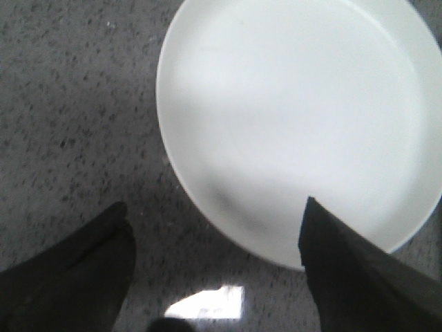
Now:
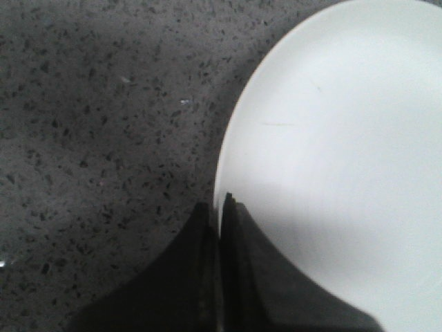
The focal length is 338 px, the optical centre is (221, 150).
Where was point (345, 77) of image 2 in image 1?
[273, 19]
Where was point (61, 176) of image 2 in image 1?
[69, 85]
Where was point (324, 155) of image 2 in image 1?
[258, 74]
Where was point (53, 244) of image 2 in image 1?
[65, 127]
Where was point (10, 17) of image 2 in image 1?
out of view
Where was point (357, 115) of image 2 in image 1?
[284, 46]
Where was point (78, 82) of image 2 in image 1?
[79, 27]
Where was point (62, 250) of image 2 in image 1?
[71, 131]
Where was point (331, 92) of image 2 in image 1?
[263, 30]
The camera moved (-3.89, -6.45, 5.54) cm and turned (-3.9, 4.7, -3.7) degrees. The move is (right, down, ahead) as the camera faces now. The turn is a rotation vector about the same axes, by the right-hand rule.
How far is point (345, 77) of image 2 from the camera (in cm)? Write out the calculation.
Match in image 1: (273, 19)
Lens distortion: small
With the camera's turn undone = (273, 19) rotated by (3.9, -4.7, 3.7) degrees = (255, -4)
Shift in x = 255 − 345 = -90 px
Pixels from centre = 255 − 221 = 34 px
Depth = (focal length × move right − pixels from centre × move ahead) / shift = (338 × (-3.89) − 34 × 5.54) / (-90) = (-1314.82 − 188.36) / (-90) = -1503.18 / (-90) = 16.7 cm
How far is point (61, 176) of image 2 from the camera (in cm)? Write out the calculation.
Match in image 1: (69, 85)
Lens distortion: small
With the camera's turn undone = (69, 85) rotated by (3.9, -4.7, 3.7) degrees = (37, 46)
Shift in y = 46 − 176 = -130 px
Pixels from centre = 46 − 150 = -104 px
Depth = (focal length × move down − pixels from centre × move ahead) / shift = (338 × (-6.45) − (-104) × 5.54) / (-130) = (-2180.1 − (-576.16)) / (-130) = -1603.94 / (-130) = 12.3 cm
